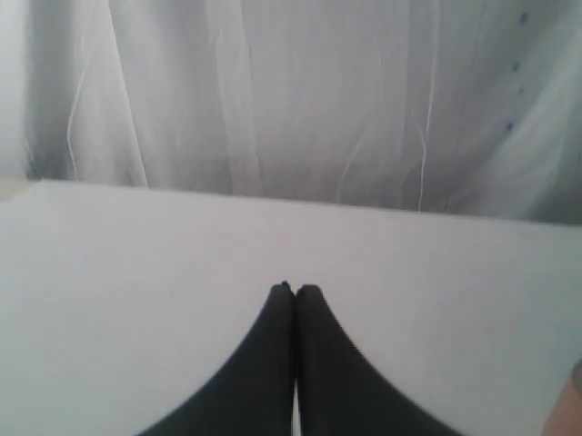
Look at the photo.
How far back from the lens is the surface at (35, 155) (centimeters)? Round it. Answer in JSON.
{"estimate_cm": 99}
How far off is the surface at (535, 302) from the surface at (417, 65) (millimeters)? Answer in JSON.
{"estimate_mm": 402}
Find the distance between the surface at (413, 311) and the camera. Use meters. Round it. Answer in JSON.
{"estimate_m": 0.54}
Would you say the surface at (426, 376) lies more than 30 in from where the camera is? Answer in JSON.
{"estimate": false}
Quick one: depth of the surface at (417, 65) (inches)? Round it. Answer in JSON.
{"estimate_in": 29}
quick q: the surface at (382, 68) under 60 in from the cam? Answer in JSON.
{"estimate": true}
